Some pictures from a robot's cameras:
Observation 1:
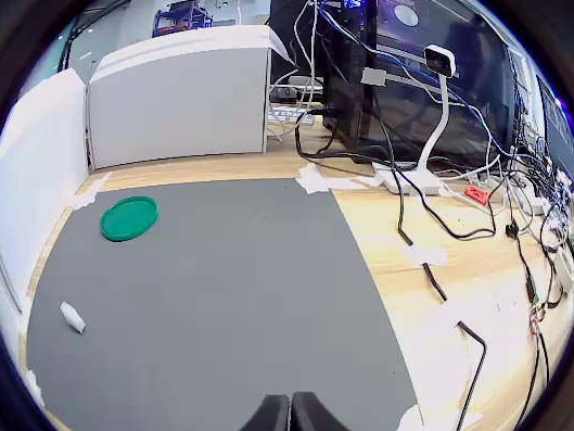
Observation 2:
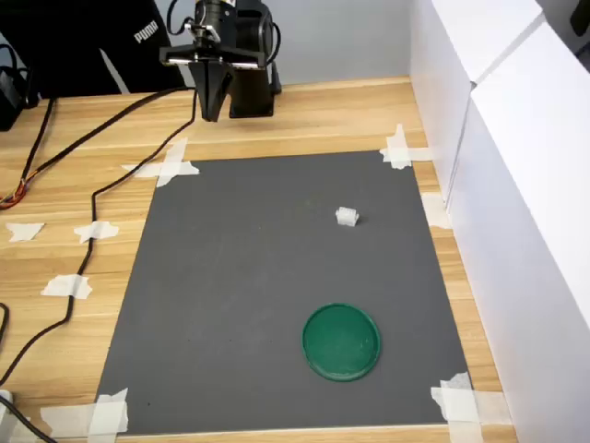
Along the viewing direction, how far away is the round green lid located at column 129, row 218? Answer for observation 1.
33.2cm
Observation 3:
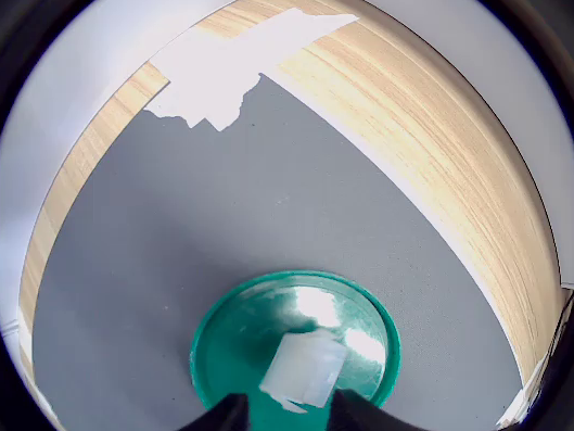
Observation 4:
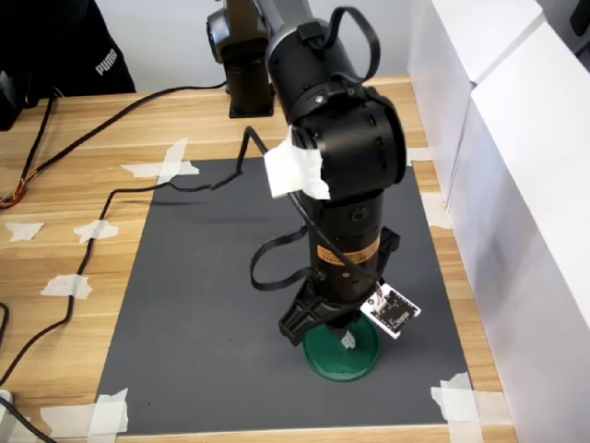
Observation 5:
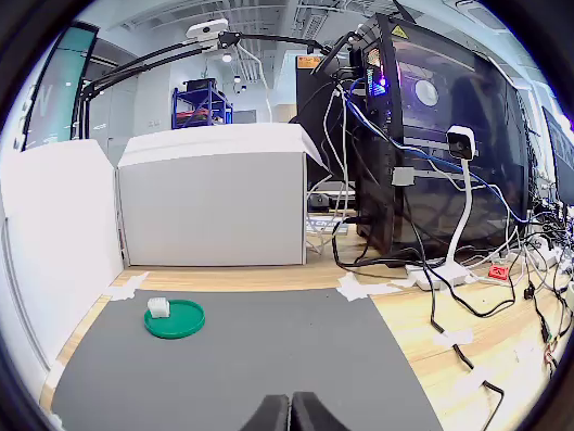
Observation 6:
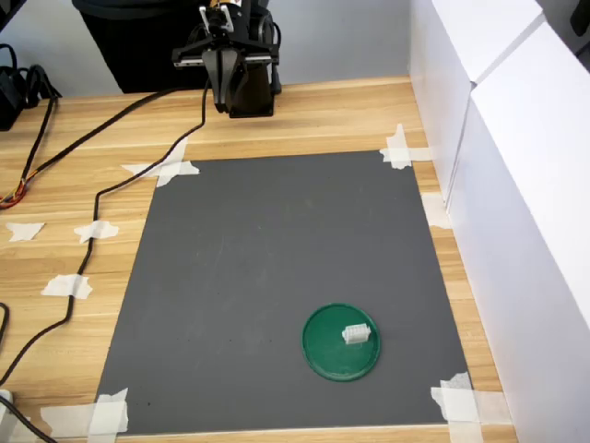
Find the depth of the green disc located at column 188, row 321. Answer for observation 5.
34.6cm
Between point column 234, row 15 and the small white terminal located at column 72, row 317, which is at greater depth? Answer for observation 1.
point column 234, row 15
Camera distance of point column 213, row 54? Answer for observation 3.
12.4cm
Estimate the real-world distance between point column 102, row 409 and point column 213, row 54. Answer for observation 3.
21.4cm
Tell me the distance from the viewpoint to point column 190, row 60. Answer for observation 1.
38.8cm
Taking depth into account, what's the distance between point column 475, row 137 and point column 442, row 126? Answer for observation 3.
2.6cm
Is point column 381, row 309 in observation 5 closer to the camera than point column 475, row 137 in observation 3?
no
